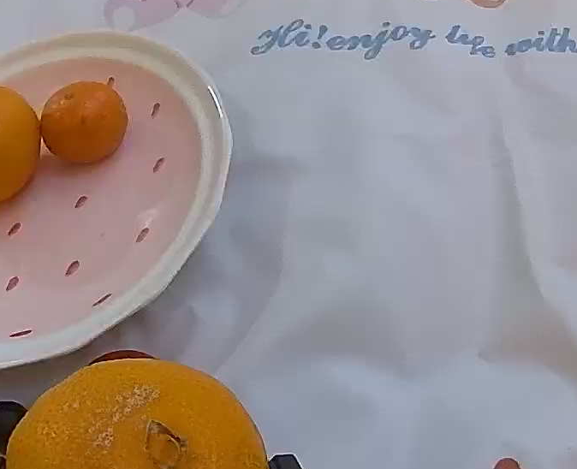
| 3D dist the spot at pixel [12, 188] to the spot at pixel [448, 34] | 239 mm |
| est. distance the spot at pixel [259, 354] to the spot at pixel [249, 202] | 68 mm |
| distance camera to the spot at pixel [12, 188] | 226 mm |
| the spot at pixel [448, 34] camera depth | 266 mm |
